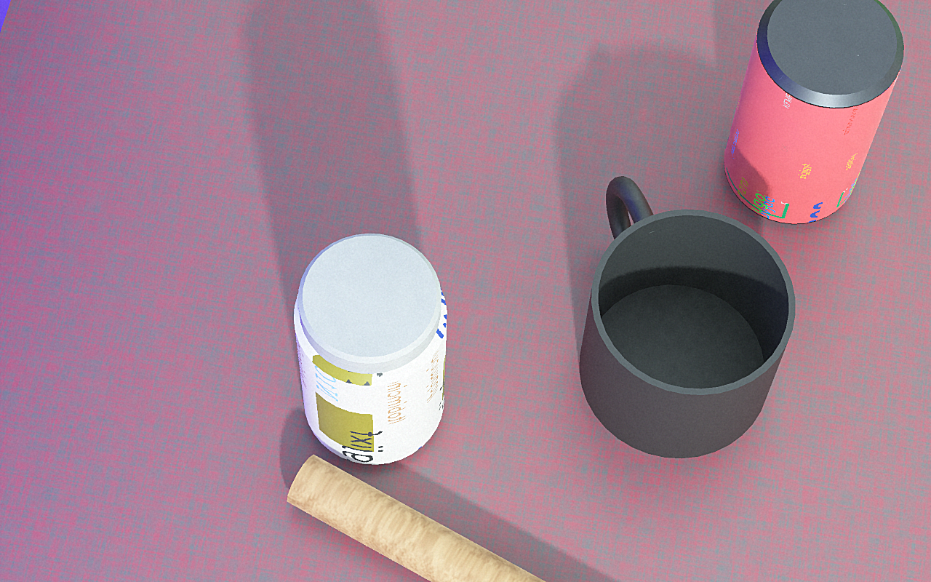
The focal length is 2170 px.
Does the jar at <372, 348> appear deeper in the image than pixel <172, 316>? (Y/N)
N.
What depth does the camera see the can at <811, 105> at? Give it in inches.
Approximately 37.8 inches.
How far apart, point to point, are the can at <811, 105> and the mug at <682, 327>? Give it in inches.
Approximately 5.3 inches.
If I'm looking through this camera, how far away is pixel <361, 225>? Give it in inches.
Approximately 41.7 inches.
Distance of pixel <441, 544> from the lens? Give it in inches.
Approximately 38.0 inches.
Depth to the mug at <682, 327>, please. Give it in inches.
Approximately 40.8 inches.
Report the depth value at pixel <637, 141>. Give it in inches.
Approximately 42.6 inches.
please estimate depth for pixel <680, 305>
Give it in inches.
Approximately 41.0 inches.
